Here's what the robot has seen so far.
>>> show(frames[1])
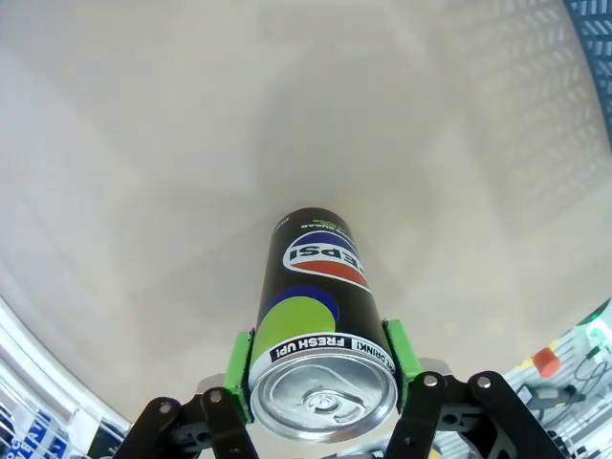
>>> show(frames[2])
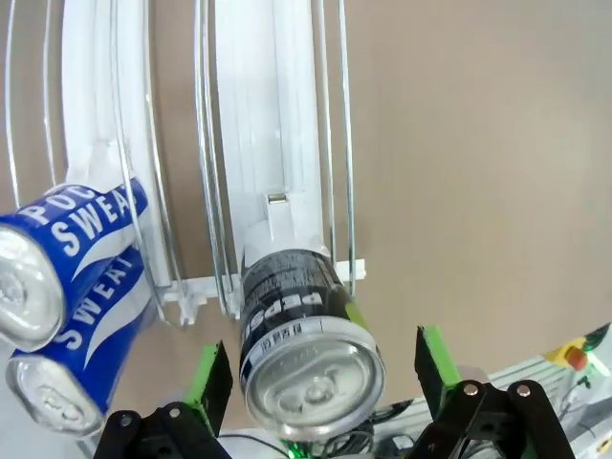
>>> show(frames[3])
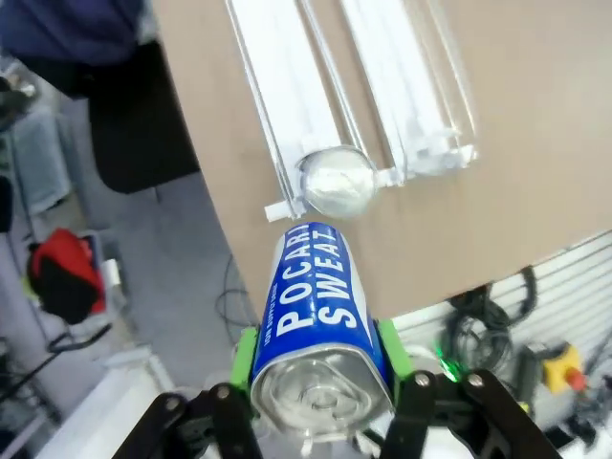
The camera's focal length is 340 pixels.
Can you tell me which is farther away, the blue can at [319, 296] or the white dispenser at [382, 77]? white dispenser
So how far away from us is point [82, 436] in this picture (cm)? 94.5
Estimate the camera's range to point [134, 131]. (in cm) 83.9
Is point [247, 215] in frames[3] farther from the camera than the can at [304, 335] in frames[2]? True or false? True.
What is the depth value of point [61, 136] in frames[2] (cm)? 19.6
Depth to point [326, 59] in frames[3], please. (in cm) 33.6
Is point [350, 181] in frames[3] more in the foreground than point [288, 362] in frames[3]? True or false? False.
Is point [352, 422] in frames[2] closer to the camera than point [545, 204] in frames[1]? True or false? True.
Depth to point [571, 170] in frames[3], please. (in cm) 36.5
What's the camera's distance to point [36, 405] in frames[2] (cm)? 11.1
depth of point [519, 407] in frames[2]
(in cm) 8.1
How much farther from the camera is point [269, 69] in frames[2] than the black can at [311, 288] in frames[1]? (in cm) 7.2
